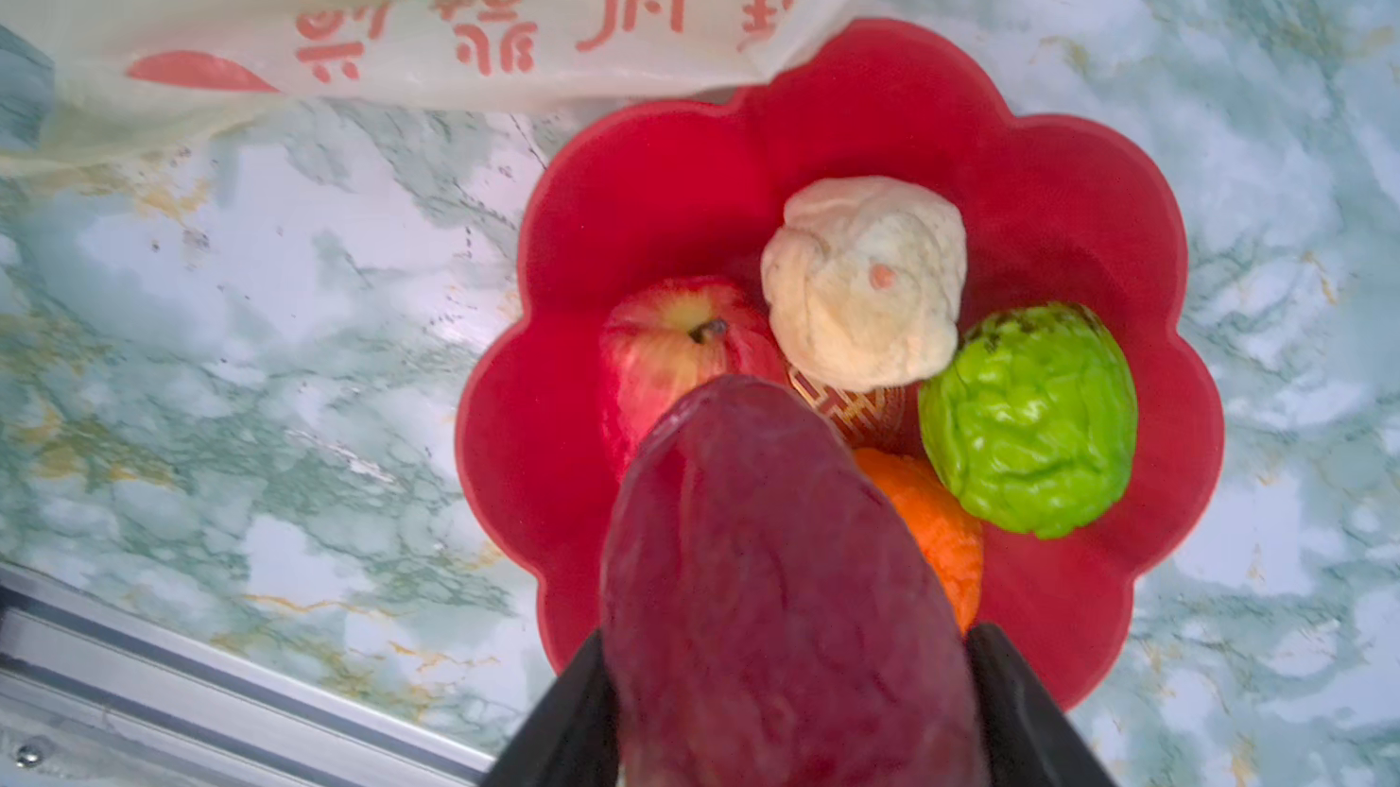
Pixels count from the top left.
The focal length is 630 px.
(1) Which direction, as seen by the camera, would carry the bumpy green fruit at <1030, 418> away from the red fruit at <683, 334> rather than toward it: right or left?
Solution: Right.
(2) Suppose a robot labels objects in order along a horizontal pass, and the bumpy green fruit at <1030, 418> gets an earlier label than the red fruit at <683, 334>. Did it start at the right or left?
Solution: Right.
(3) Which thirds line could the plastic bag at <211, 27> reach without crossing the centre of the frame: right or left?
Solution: Left.
